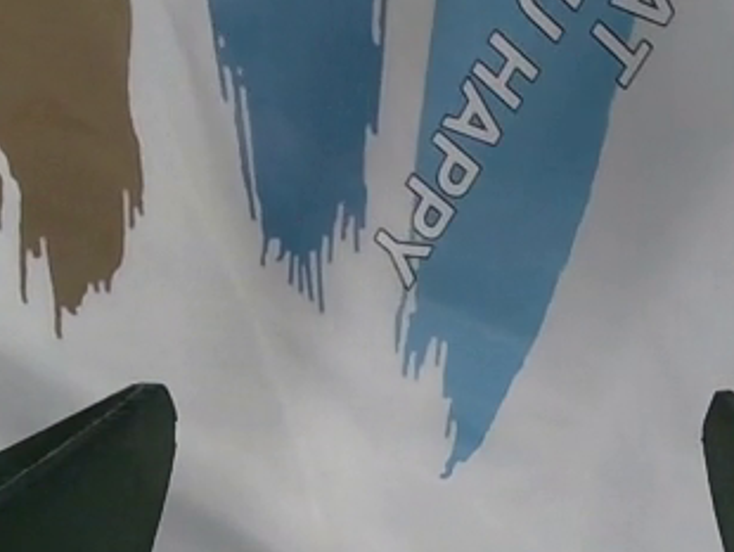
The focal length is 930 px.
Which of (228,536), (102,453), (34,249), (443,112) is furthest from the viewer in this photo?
(228,536)

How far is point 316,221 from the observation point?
20.4cm

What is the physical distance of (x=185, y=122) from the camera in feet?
0.652

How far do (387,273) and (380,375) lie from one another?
0.025m

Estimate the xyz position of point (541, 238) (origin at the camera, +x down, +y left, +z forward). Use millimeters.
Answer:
(-8, -38, 199)

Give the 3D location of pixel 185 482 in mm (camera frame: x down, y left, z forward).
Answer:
(51, 44, 231)

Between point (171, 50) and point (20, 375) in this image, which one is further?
point (20, 375)

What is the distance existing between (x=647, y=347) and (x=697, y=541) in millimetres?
56

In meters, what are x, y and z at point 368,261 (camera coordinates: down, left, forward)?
(-0.003, -0.001, 0.205)

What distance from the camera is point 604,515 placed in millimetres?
222

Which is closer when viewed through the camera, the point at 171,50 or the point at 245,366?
the point at 171,50

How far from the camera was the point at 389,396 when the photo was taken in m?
0.217

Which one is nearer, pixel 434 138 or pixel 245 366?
pixel 434 138

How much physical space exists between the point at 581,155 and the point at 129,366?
0.114 meters

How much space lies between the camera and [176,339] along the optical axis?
0.218 m

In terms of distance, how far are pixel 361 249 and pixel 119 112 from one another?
0.058m

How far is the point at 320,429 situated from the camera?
0.222 m

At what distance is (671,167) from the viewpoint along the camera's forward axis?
19.0 centimetres

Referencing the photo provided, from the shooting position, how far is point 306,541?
0.233m

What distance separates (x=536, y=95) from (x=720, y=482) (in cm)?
8.8

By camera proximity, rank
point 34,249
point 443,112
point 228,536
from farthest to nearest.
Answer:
point 228,536 > point 34,249 > point 443,112

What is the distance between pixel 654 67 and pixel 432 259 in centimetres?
6.2

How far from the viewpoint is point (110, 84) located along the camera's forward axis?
198 millimetres
